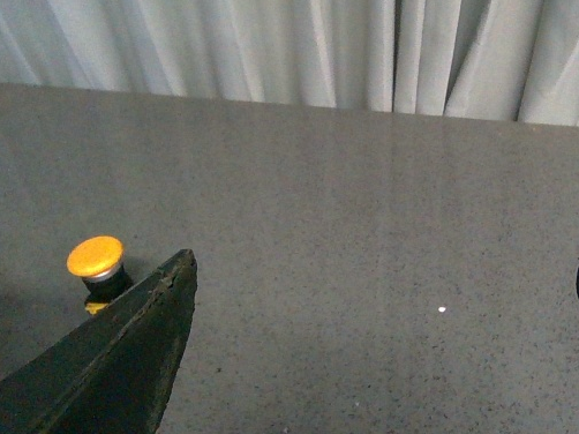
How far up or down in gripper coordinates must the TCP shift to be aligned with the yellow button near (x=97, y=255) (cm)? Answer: 15.9 centimetres down.
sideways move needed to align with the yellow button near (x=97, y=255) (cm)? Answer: 19.6 centimetres to the left.
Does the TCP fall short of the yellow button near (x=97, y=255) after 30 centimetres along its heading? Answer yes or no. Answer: No.
